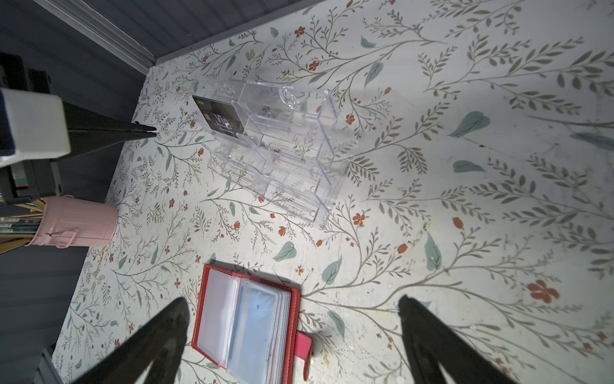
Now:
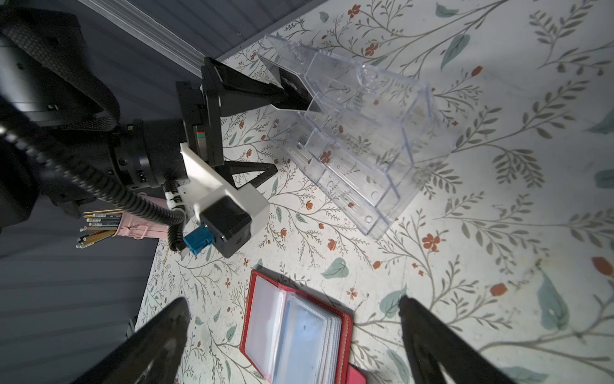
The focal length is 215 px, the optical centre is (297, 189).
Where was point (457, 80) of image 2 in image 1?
[375, 96]
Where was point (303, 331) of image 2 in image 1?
[257, 310]
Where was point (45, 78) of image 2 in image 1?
moved
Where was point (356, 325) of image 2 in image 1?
[303, 297]
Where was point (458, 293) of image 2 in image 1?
[377, 255]
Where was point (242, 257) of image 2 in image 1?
[194, 255]
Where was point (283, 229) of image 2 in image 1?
[237, 222]
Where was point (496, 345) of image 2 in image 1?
[401, 288]
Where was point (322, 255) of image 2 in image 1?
[273, 241]
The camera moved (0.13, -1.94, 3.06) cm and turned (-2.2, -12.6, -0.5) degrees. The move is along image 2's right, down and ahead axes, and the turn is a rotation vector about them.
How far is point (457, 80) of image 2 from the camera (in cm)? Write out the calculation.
Same point in image 1: (375, 96)
Lens distortion: small, but non-square pixels can throw off triangulation
Depth by eye ≈ 19.5 cm
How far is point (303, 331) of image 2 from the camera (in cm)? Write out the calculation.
Same point in image 1: (257, 310)
Lens distortion: small, but non-square pixels can throw off triangulation
Depth by eye ≈ 23.1 cm
